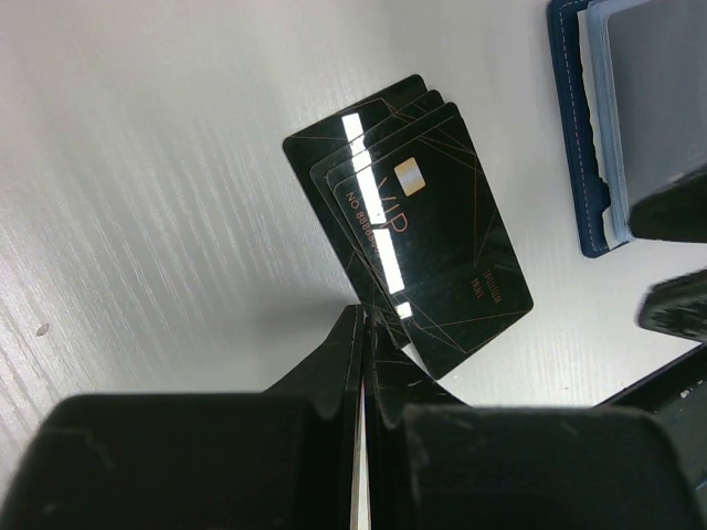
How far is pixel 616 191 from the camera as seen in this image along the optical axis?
0.173 m

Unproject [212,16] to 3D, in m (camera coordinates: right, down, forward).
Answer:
(-0.040, -0.069, 0.118)

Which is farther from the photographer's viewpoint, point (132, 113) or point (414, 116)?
point (414, 116)

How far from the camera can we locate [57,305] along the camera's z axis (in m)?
0.118

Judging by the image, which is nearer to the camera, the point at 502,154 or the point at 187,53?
the point at 187,53

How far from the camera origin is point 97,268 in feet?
0.393

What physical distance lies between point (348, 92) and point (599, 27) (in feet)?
0.319

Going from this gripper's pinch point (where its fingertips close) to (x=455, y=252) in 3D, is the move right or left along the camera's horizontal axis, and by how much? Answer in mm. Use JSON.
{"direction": "right", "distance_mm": 35}

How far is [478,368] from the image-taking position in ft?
0.581

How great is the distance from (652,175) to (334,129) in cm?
13.6

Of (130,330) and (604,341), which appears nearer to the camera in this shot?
(130,330)

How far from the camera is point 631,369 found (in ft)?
0.702

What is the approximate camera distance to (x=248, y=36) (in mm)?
122

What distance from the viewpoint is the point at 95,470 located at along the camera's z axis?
0.031 meters

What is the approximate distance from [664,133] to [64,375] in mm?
231

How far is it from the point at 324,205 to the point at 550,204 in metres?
0.095

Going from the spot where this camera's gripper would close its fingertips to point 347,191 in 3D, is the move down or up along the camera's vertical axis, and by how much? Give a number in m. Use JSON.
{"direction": "up", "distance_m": 0.043}

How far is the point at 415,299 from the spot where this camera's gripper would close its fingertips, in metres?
0.023

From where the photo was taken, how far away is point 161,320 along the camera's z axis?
0.129m

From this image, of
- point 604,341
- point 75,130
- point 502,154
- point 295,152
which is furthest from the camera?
point 604,341

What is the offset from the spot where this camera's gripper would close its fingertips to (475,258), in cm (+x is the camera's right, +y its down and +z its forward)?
(4.3, -2.2, 1.5)

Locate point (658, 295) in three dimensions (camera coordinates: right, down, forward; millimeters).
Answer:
(79, 8, 112)

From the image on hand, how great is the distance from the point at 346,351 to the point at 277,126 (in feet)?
0.235

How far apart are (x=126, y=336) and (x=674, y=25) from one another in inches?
8.83

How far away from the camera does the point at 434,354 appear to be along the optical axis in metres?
0.167

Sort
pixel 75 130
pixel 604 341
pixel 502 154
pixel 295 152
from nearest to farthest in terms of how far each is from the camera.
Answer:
1. pixel 75 130
2. pixel 295 152
3. pixel 502 154
4. pixel 604 341

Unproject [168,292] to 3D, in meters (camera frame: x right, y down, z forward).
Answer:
(-0.057, 0.008, 0.128)
